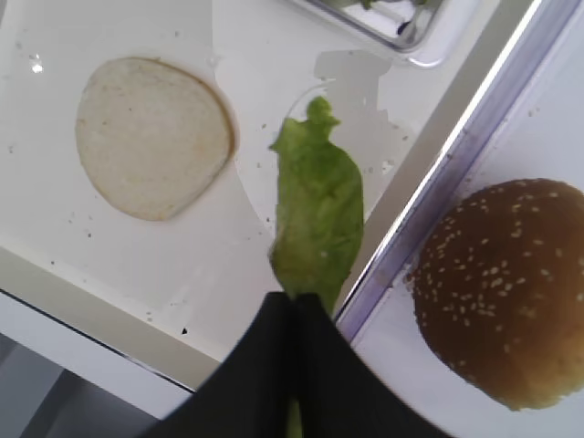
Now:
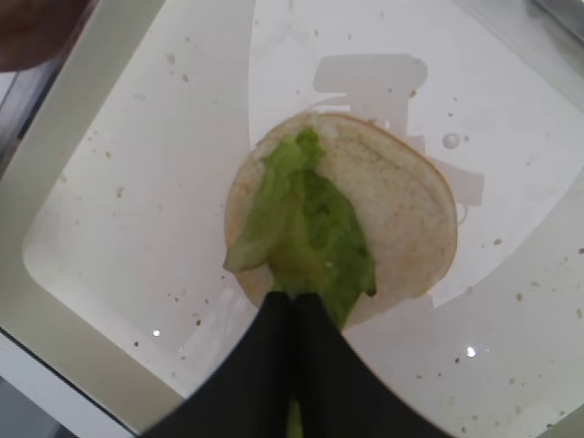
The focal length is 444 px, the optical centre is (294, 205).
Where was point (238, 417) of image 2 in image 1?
on the gripper
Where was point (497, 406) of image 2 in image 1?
hidden
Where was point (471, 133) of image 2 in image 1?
[221, 52]
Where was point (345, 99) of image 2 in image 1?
[135, 47]
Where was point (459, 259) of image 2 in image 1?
[243, 143]
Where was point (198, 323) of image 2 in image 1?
[89, 235]
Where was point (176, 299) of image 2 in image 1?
[70, 221]
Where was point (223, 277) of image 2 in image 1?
[96, 197]
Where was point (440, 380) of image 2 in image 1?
[261, 236]
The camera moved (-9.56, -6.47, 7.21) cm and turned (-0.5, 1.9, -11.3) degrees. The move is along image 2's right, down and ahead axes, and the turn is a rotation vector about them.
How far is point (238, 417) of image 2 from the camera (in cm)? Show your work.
In image 1: it moves with the camera, so can't triangulate
Estimated depth ~ 6.5 cm
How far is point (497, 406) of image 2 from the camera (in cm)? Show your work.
In image 1: hidden, so can't triangulate
Estimated depth ~ 19.4 cm
